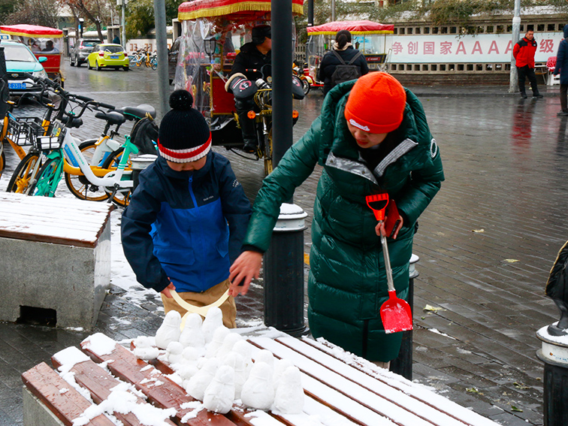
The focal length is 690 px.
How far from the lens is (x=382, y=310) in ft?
9.68

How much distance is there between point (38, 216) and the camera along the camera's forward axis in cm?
507

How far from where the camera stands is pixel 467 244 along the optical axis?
21.9 ft

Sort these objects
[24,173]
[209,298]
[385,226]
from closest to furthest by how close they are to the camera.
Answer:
[385,226]
[209,298]
[24,173]

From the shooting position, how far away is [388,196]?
9.43ft

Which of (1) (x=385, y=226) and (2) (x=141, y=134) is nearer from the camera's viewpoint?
(1) (x=385, y=226)

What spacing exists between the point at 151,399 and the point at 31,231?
2.60m

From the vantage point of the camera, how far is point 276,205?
9.64ft

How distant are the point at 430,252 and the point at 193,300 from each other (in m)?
3.58

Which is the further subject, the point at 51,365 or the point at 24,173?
the point at 24,173

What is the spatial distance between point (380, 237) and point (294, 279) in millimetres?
715

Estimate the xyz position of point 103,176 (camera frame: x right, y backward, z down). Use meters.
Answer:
(-2.13, -8.10, -0.43)

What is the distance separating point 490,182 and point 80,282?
6452 mm

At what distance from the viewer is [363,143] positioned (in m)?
2.74

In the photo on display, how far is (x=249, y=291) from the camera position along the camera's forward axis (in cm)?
550

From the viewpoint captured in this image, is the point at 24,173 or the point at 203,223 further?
the point at 24,173

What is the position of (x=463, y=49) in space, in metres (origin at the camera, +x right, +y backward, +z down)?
(7.02, -26.90, -6.42)

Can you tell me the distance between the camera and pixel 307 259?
624 cm

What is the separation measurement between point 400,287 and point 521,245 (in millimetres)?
3934

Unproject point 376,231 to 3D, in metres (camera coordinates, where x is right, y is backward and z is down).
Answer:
(0.38, -2.83, 0.07)

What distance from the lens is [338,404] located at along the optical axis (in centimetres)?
239

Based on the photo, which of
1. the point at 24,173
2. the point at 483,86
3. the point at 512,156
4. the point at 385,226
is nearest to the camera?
the point at 385,226

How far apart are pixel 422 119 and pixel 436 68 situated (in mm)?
25927
